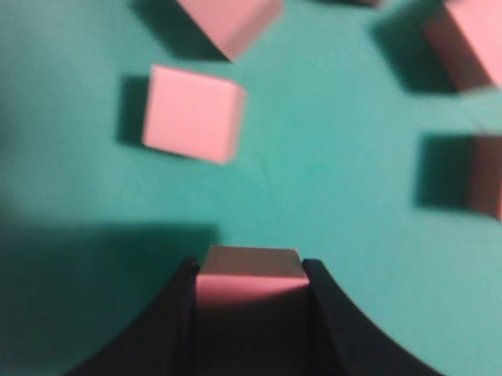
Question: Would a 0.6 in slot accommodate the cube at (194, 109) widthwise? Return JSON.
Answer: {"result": false}

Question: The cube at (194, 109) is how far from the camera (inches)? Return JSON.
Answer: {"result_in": 5.5}

